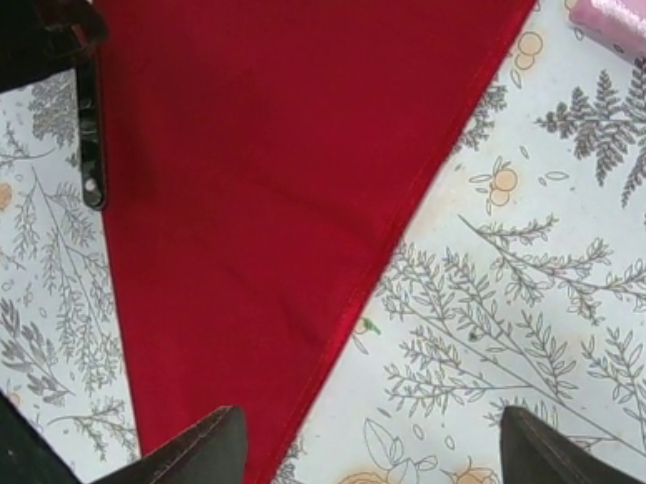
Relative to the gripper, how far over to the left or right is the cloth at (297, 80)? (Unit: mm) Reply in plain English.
Measured left/right from the fingertips, the cloth at (297, 80) sits 40 mm left.
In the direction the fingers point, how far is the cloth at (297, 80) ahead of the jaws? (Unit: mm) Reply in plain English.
Along where the gripper points, the separation between its tips and the cloth at (297, 80) is 231 mm.
